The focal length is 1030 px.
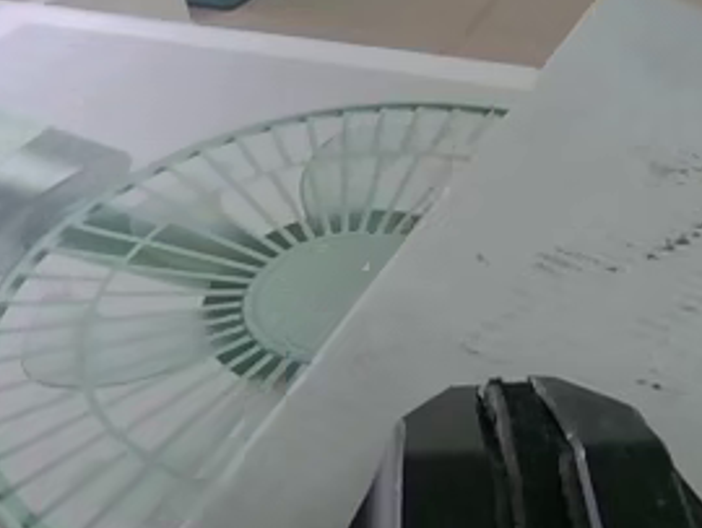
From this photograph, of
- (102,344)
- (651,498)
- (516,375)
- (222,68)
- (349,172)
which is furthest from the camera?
(222,68)

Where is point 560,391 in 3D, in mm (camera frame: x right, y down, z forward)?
(20, 12, 95)

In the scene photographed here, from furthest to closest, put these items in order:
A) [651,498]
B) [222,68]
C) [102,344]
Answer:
[222,68] → [102,344] → [651,498]

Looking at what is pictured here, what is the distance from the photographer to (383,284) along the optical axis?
0.139 metres

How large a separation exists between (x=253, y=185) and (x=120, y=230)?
22 millimetres

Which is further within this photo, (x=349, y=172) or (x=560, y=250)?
(x=349, y=172)

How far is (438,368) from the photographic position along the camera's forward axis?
124mm

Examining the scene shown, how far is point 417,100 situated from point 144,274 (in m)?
0.061

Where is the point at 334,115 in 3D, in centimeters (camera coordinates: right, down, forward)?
(-0.3, -2.6, 18.7)

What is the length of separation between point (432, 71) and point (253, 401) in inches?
3.46

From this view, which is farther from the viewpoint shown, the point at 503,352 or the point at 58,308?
the point at 58,308

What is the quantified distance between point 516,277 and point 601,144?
0.035 m

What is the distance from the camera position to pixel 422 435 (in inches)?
3.21

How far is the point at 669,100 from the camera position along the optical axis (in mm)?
168

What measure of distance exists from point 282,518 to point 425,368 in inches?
1.07

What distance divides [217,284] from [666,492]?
0.302 feet

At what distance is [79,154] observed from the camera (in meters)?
0.189

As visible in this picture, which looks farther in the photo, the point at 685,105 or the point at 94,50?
the point at 94,50

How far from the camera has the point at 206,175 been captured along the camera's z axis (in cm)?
17.7

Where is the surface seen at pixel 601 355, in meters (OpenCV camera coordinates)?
(0.030, 0.011, 0.122)

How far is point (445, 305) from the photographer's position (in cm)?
13.4

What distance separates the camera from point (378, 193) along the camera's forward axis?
16.6cm

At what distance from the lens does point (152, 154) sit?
0.186 meters
